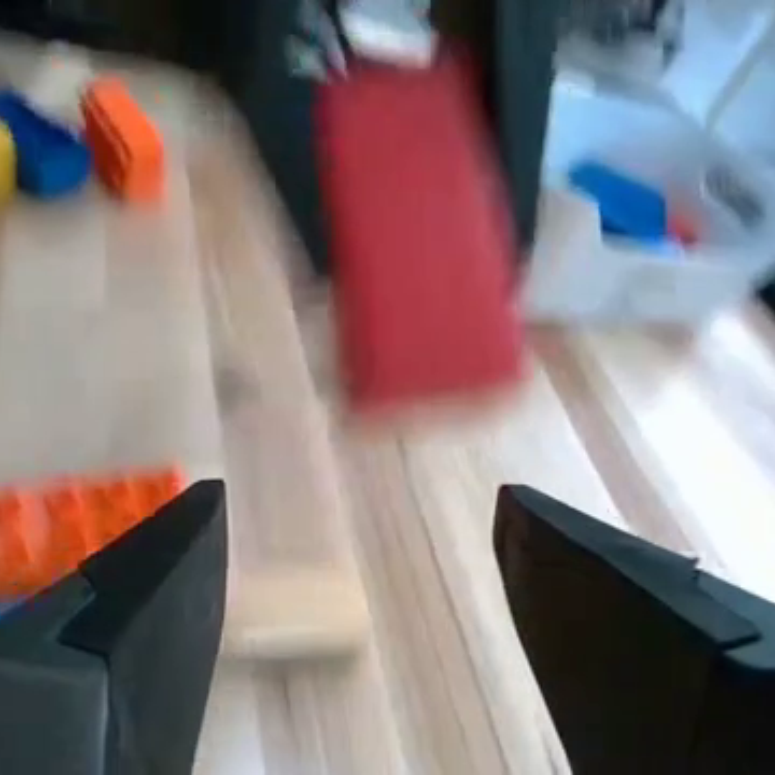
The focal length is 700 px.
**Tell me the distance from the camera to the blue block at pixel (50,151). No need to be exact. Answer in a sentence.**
The blue block at pixel (50,151) sits 33 cm from the camera.

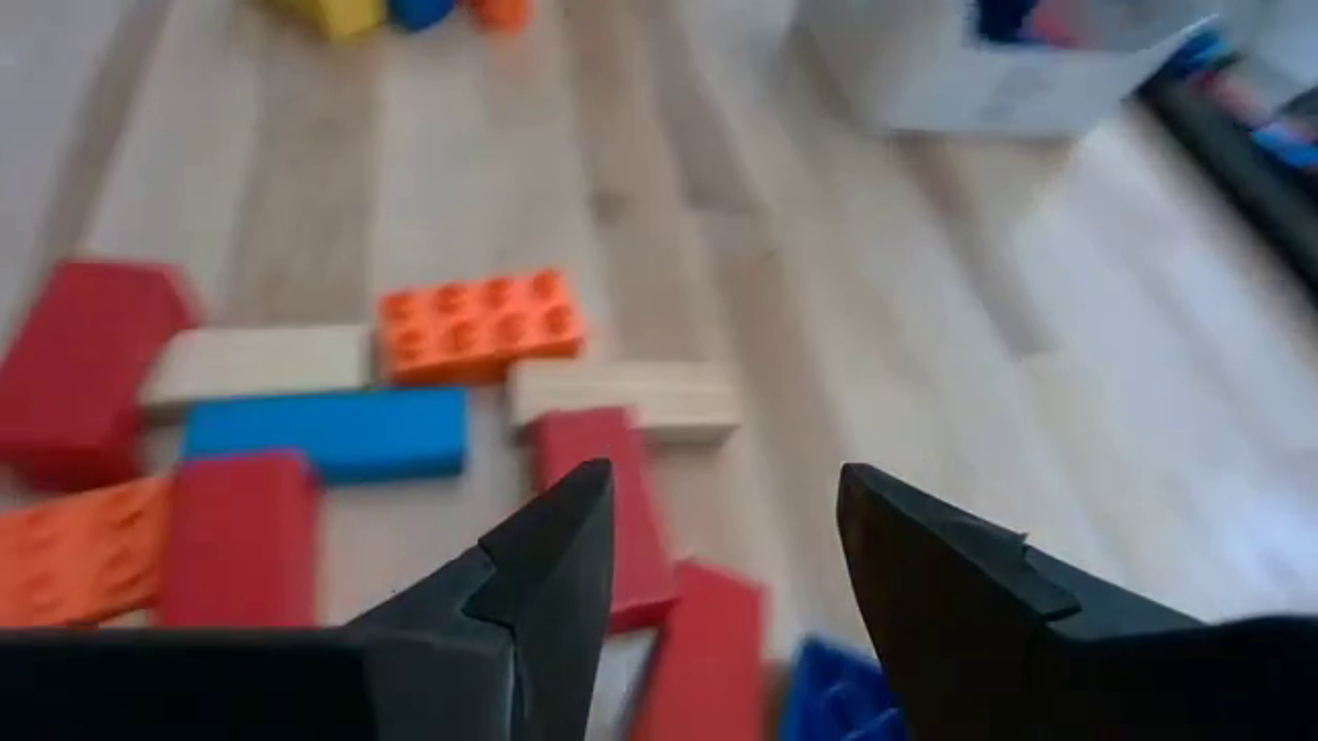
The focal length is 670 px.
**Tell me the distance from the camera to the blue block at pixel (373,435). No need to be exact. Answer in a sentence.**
The blue block at pixel (373,435) sits 20 cm from the camera.

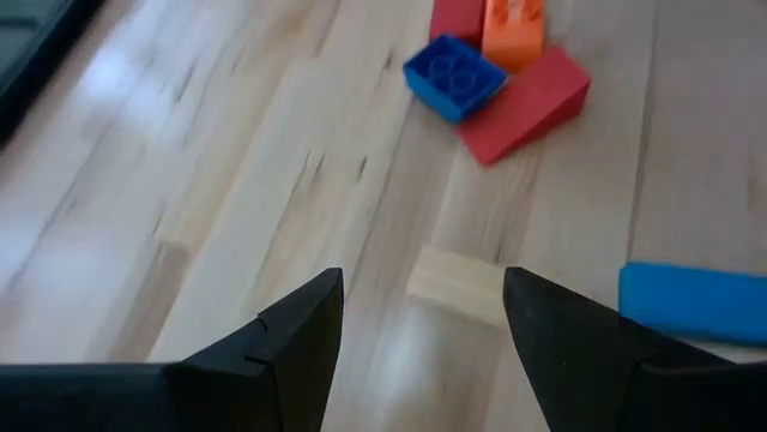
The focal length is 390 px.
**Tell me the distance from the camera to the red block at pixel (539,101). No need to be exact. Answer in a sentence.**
The red block at pixel (539,101) sits 19 cm from the camera.

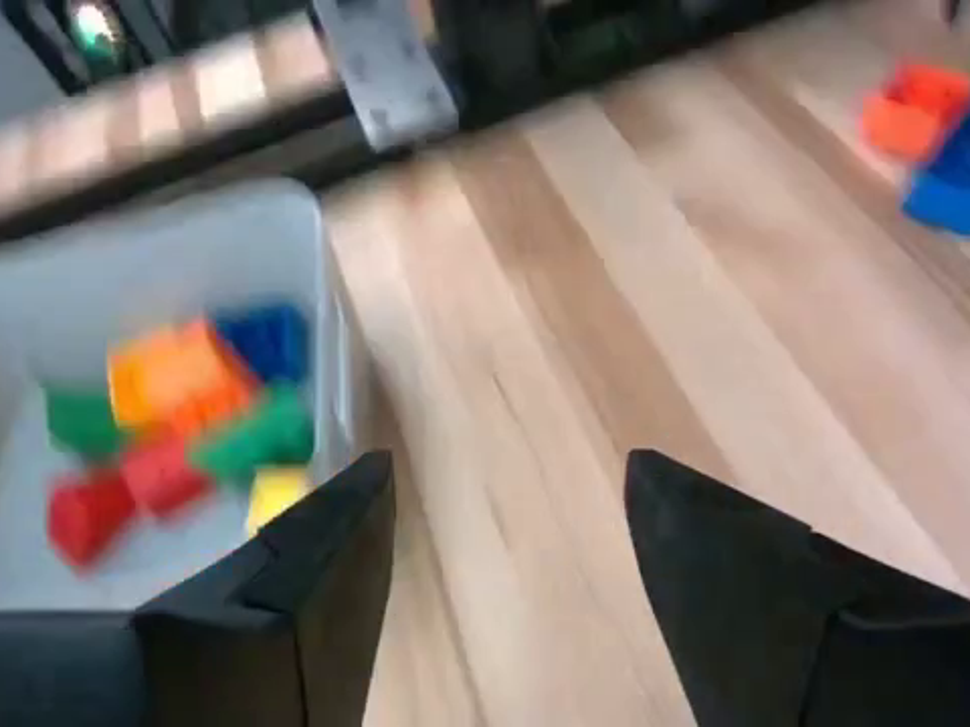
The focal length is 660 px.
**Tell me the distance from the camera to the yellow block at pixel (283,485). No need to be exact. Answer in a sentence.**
The yellow block at pixel (283,485) sits 19 cm from the camera.

